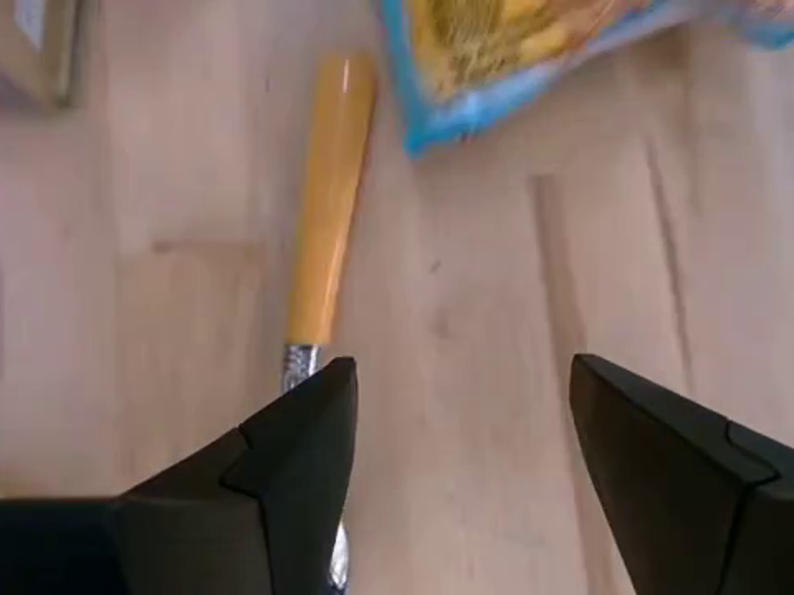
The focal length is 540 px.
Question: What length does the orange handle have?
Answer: Best guess, 94 mm.

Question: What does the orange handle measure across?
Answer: I'd say 16 mm.

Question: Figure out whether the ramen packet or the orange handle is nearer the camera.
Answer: The ramen packet.

